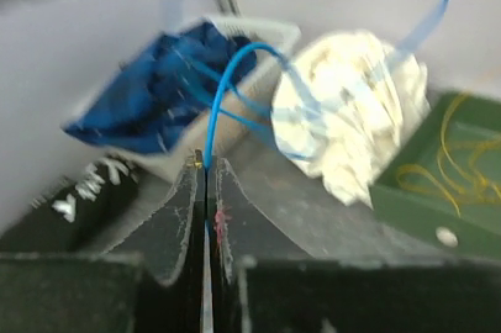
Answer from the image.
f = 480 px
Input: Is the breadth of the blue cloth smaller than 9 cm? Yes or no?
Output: No
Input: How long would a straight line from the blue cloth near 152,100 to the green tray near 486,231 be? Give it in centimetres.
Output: 40.7
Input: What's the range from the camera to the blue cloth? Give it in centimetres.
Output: 63.7
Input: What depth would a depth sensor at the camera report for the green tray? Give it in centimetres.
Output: 46.1
